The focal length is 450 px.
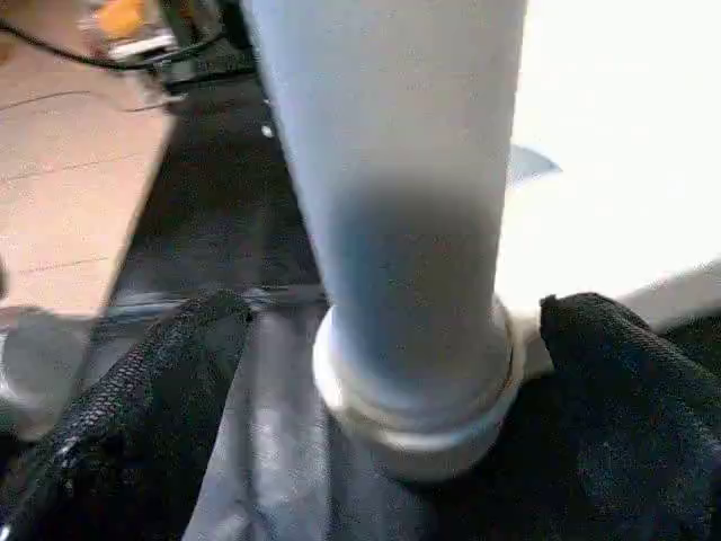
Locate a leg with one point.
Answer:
(394, 227)

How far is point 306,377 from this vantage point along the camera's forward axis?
22.0 centimetres
